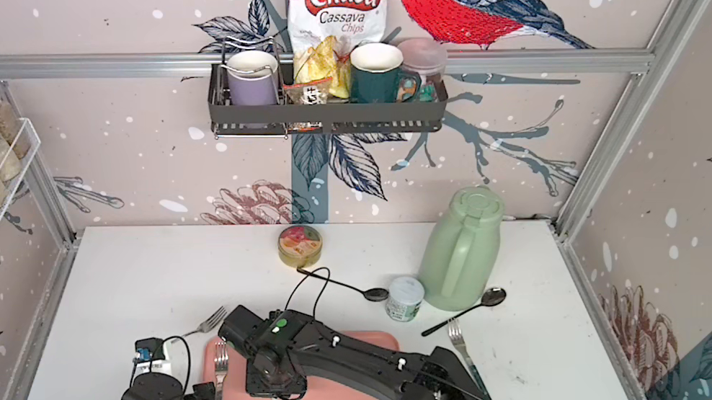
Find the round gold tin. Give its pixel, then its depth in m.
(299, 247), 1.158 m
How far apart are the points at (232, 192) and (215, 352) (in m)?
0.403
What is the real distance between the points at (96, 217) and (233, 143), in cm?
38.9
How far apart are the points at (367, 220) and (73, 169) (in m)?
0.680
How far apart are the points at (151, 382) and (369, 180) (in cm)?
78.1
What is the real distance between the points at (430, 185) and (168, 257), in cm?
63.0
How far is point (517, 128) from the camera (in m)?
1.117
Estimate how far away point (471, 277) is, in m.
0.965
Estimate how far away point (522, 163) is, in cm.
119.3
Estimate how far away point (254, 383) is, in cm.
87.0
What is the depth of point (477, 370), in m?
0.993
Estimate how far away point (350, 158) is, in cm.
117.5
